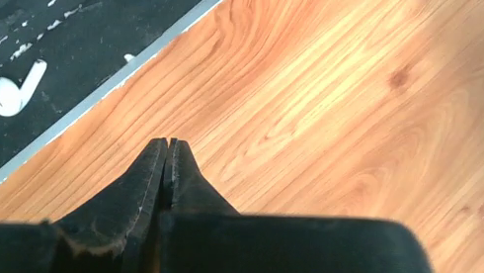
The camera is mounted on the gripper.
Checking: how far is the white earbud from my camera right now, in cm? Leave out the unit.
18.8
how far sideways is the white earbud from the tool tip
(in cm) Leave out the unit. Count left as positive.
7.1
